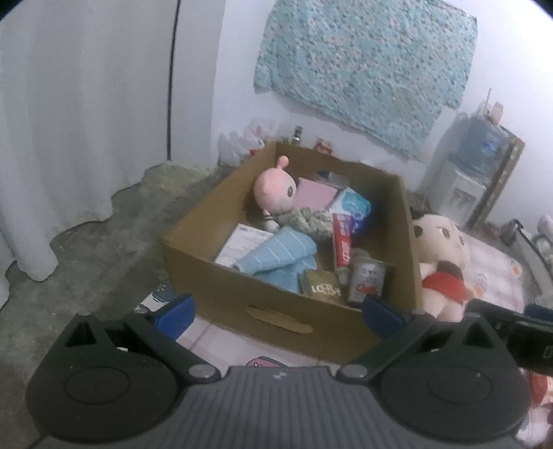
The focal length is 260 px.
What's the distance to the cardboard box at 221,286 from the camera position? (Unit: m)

It's about 0.273 m away.

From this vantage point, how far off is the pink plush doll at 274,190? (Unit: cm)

44.9 cm from the camera.

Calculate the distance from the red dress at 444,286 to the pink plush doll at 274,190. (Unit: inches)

My estimate is 12.9 in.

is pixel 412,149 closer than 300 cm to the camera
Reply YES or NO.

YES

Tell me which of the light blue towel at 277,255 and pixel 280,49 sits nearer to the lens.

That's the light blue towel at 277,255.

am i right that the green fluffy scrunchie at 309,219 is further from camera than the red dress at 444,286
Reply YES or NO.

YES

